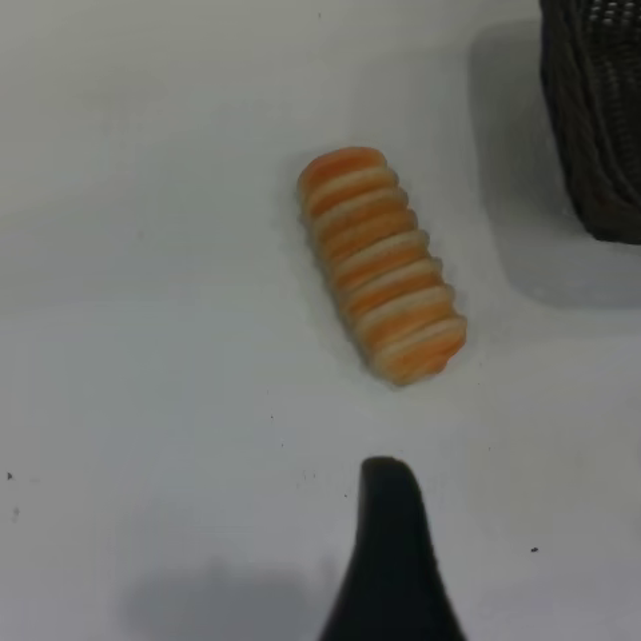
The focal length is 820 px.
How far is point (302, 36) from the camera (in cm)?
55.0
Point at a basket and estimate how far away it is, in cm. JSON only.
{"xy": [610, 52], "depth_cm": 53.1}
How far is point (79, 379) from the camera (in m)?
0.484
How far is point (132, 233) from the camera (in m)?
0.510
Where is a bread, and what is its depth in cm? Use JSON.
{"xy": [391, 293], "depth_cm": 45.7}
